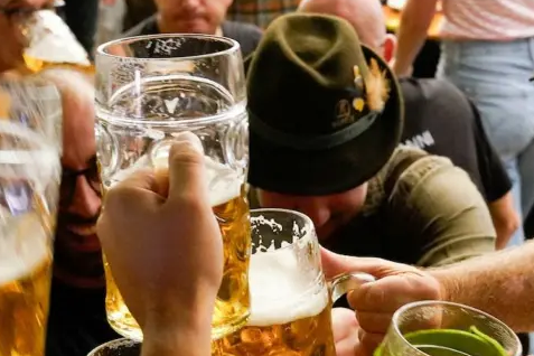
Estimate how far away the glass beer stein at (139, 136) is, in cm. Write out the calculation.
Edge pixels: (133, 36), (139, 338)
Real size ≈ 24.3 cm
Size in the image = √((139 − 133)² + (338 − 36)²) = 302 px
Focal length ≈ 920 px
Depth = focal length × real size / size in the image = 920 × 24.3 / 302 = 74.0 cm
